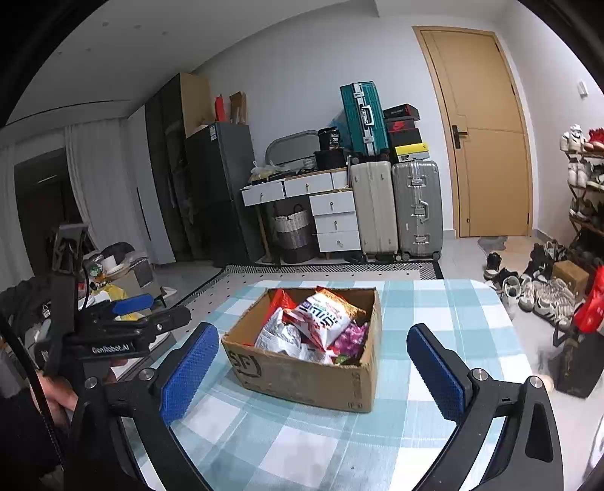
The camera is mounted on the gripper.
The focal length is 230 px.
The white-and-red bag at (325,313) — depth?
0.29 m.

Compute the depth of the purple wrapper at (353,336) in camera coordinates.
0.30 m.

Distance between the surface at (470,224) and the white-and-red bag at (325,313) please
2.42 m.

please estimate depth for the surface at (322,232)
2.07 m.

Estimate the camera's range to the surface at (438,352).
0.08 m.

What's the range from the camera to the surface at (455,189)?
1.97 m.

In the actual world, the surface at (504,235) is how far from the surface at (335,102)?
2.34 m.

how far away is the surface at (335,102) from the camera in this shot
2.02 m.

